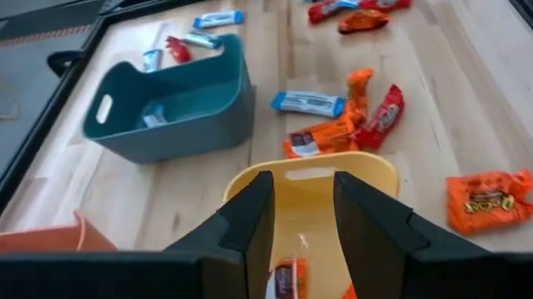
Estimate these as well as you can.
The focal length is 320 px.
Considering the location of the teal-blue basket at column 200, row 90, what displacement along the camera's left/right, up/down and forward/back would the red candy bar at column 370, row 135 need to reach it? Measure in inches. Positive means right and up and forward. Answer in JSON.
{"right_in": -8.4, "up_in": 2.5, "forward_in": 5.2}
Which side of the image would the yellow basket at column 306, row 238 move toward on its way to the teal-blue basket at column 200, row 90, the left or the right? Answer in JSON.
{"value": "left"}
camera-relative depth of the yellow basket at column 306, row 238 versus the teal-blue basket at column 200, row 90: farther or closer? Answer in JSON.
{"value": "closer"}
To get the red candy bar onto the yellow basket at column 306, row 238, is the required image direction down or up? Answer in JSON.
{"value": "down"}
